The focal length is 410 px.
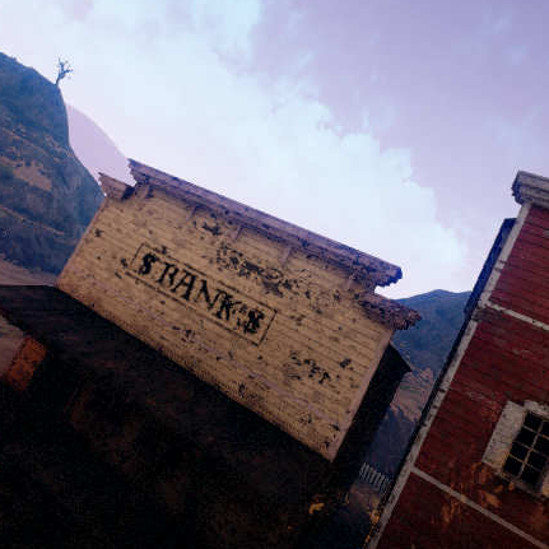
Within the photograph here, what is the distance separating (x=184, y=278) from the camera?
11813mm

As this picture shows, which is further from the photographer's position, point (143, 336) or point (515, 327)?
point (143, 336)

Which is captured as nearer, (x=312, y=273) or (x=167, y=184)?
(x=312, y=273)

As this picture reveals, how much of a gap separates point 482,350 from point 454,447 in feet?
7.09

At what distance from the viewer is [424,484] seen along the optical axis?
843cm

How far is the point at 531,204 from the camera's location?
9.16m

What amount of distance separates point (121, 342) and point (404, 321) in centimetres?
737

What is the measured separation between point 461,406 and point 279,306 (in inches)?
191

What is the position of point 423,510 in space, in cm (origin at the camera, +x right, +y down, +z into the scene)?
(314, 496, 833)

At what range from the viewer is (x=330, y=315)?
10024mm

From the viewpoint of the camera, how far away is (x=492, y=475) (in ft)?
26.4

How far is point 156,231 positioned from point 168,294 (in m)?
2.13

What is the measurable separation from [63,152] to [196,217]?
173 ft

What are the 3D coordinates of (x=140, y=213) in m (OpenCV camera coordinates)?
(-4.14, -1.89, 13.02)

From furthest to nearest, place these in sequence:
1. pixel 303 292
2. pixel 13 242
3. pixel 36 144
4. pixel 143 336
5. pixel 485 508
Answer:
1. pixel 36 144
2. pixel 13 242
3. pixel 143 336
4. pixel 303 292
5. pixel 485 508

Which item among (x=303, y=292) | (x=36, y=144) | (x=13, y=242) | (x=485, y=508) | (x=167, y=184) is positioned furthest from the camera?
(x=36, y=144)

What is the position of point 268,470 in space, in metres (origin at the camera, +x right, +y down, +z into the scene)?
(-0.11, 3.83, 7.91)

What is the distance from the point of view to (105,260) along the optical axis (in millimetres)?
12997

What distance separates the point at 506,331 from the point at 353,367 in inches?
136

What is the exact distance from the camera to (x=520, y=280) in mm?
8834

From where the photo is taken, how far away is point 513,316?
8.67 metres

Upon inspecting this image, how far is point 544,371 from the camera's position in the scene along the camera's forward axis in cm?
821

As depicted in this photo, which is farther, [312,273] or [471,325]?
[312,273]
